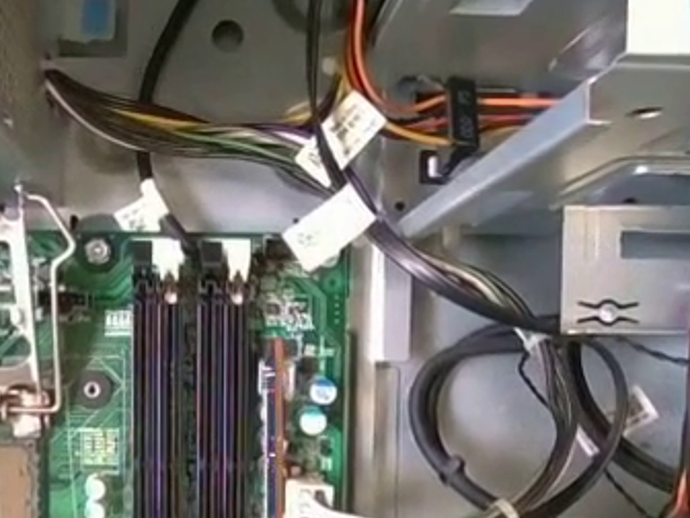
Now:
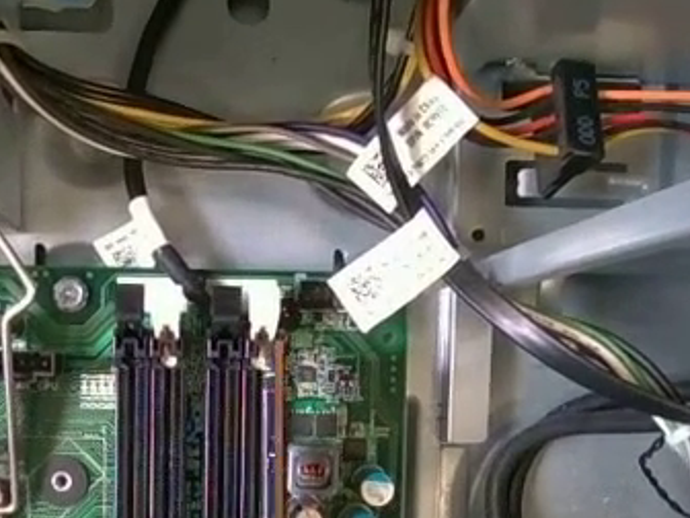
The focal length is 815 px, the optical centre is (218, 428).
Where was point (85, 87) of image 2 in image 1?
[108, 99]
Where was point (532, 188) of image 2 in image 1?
[436, 170]
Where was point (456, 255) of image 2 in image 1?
[373, 216]
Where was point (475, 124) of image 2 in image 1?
[384, 123]
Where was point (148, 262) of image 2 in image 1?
[155, 227]
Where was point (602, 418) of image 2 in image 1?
[495, 342]
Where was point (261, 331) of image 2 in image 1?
[237, 274]
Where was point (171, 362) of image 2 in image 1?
[172, 299]
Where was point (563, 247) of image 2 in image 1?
[434, 206]
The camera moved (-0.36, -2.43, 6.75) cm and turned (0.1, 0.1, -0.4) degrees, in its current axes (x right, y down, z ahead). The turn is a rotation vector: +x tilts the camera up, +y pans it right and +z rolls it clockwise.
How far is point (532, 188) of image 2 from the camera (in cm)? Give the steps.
Same point in image 1: (436, 170)
Lens distortion: small
Corrected for the turn = (436, 170) rotated by (-0.1, -0.1, 0.4) degrees = (436, 173)
Shift in x = 436 - 532 = -96 px
Pixels from centre = 436 - 218 = 218 px
Depth = (focal length * move right - pixels from centre * move ahead) / shift = (815 * (-0.36) - 218 * 6.75) / (-96) = (-293.4 - 1471.5) / (-96) = -1764.9 / (-96) = 18.4 cm
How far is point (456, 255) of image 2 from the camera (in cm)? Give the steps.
Same point in image 1: (373, 216)
Lens distortion: small
Corrected for the turn = (373, 216) rotated by (-0.1, -0.1, 0.4) degrees = (373, 219)
Shift in x = 373 - 456 = -83 px
Pixels from centre = 373 - 218 = 155 px
Depth = (focal length * move right - pixels from centre * move ahead) / shift = (815 * (-0.36) - 155 * 6.75) / (-83) = (-293.4 - 1046.25) / (-83) = -1339.65 / (-83) = 16.1 cm
